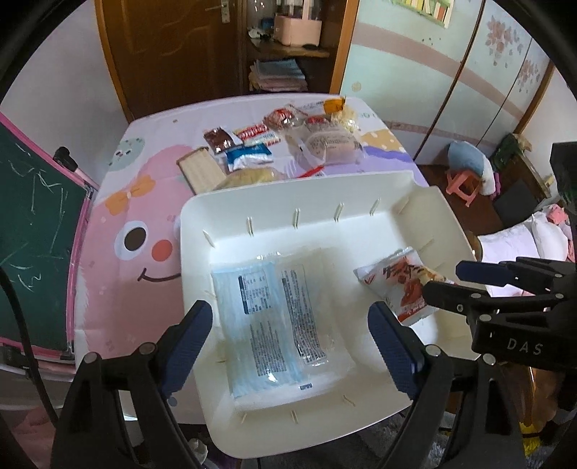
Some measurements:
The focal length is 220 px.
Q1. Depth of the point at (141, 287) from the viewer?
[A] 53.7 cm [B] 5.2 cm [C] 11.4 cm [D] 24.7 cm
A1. D

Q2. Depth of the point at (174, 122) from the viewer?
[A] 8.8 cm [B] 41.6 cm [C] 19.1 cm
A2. B

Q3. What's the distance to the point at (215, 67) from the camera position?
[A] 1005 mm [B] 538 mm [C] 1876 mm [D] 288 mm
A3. A

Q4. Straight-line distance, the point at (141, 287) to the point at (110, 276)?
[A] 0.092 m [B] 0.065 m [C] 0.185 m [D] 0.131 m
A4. B

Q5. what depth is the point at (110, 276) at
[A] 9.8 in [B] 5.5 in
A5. A

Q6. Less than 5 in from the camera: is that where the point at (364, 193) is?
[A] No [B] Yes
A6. A

